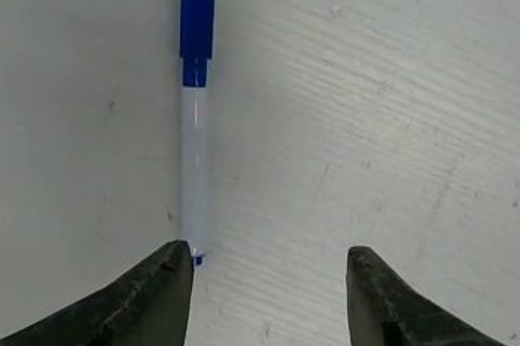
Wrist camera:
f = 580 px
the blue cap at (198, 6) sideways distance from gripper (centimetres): left by 3
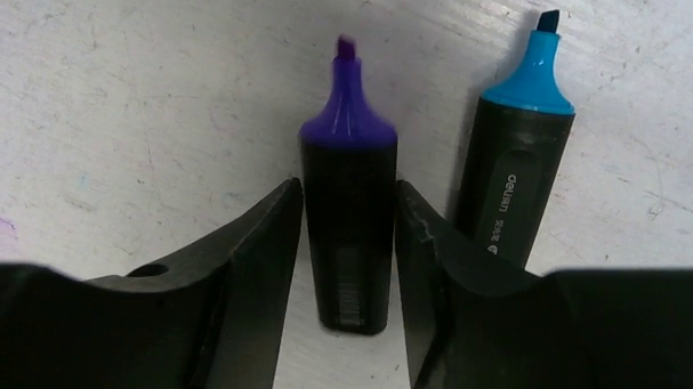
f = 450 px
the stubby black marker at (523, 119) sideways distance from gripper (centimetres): right by 5
